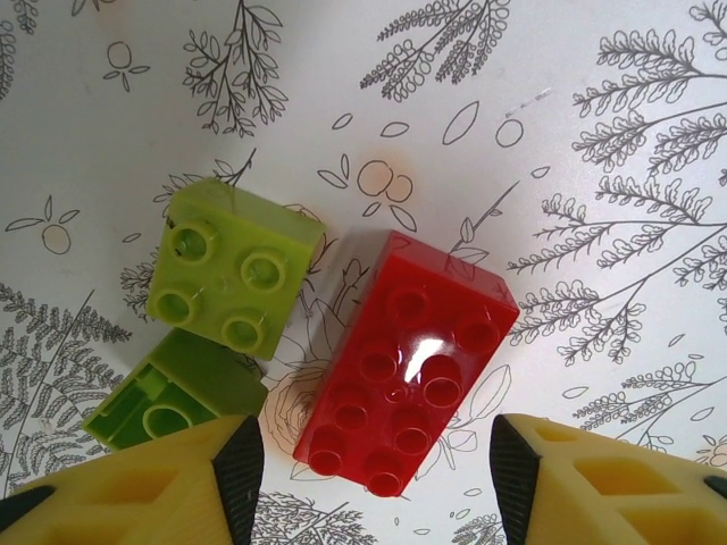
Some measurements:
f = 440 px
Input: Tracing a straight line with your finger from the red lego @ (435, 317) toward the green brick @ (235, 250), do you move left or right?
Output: left
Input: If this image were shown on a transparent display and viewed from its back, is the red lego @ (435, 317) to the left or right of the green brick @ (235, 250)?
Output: left
